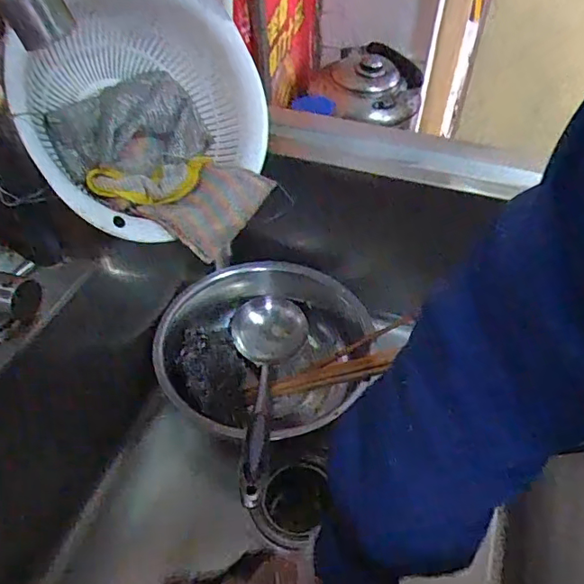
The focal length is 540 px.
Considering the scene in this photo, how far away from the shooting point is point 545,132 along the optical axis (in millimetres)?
1086

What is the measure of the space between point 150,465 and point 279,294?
0.249 meters

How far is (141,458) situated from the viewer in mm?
573

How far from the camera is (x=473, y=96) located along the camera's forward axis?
1038 millimetres

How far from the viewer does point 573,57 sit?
1028 millimetres

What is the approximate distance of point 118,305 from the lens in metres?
0.590

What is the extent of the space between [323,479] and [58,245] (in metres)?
0.346

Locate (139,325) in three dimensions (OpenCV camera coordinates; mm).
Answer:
(-169, 37, 602)

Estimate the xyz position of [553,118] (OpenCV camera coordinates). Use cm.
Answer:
(51.9, -34.4, 108.1)

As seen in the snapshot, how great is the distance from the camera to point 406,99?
1.057 m

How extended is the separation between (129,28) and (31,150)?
0.530ft

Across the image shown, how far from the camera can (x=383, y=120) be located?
1.061m

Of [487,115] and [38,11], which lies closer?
[38,11]

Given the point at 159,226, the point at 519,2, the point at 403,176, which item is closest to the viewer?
the point at 159,226

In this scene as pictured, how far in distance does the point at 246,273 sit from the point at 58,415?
26.0cm

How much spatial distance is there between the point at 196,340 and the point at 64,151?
24.3 cm

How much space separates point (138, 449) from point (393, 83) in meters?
0.821

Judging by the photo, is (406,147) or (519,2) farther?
(519,2)

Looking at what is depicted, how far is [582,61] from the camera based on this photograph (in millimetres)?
1036

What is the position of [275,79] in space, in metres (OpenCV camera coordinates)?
(-0.033, -0.420, 1.079)

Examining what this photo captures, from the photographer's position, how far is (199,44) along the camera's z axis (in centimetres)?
49.9

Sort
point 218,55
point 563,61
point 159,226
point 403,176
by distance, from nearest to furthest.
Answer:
point 159,226 < point 218,55 < point 403,176 < point 563,61

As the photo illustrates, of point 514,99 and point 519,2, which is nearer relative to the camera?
point 519,2
